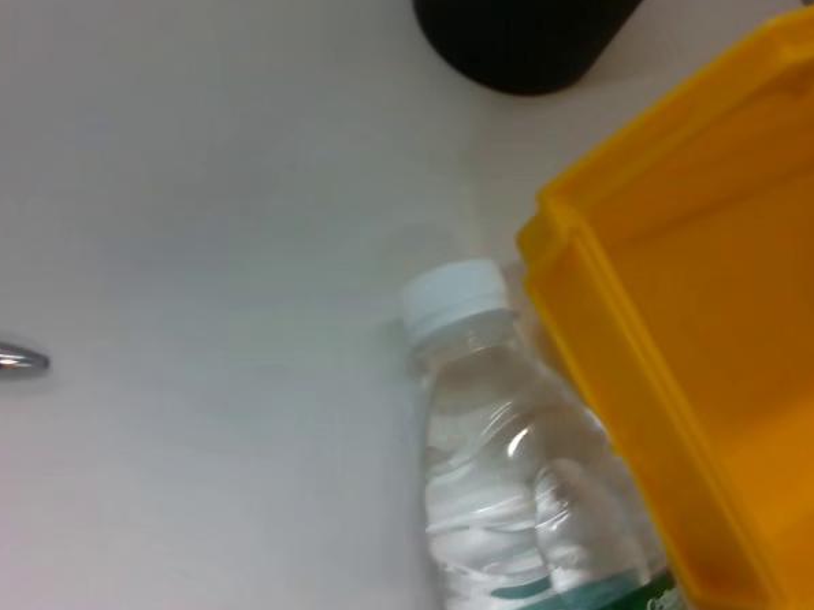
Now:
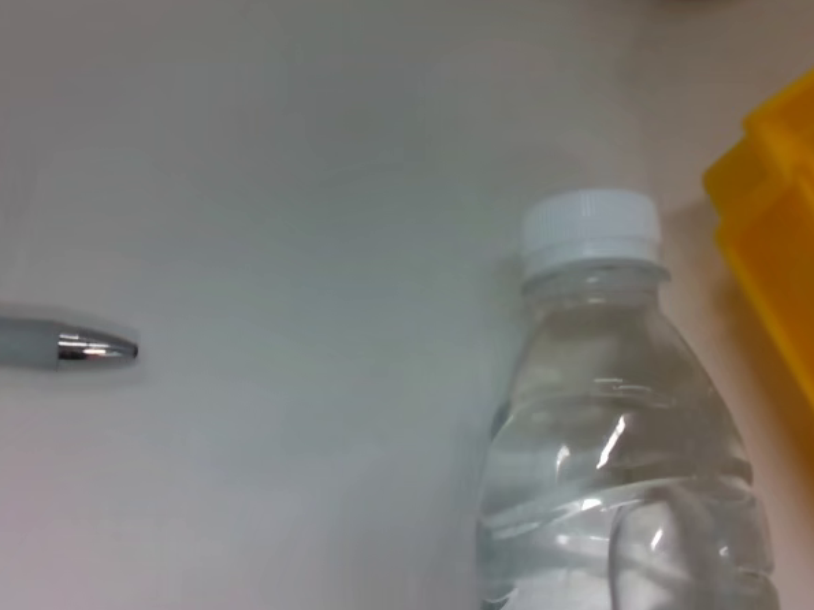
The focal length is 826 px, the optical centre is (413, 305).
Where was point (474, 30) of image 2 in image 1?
[346, 114]
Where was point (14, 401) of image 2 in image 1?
out of view
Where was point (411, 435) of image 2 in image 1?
[281, 438]
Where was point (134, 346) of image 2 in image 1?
[46, 359]
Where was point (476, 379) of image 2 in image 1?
[338, 394]
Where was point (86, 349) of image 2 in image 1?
[5, 360]
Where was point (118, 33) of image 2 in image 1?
[45, 101]
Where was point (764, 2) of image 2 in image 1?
[579, 104]
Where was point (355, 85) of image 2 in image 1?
[246, 153]
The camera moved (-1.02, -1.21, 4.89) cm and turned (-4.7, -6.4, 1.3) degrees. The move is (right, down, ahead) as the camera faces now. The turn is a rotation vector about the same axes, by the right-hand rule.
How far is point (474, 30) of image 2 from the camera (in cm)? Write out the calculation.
Match in image 1: (346, 114)
Lens distortion: small
With the camera's turn undone = (346, 114) rotated by (4.7, 6.4, -1.3) degrees = (433, 42)
Disparity in x = 433 - 474 = -41 px
Pixels from centre = 433 - 413 = 20 px
Depth = (focal length * move right - pixels from centre * move ahead) / disparity = (826 * (-1.02) - 20 * 4.89) / (-41) = (-842.52 - 97.8) / (-41) = -940.32 / (-41) = 22.9 cm
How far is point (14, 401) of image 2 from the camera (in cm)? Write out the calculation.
Match in image 1: out of view, so can't triangulate
Estimated depth ~ 19.2 cm
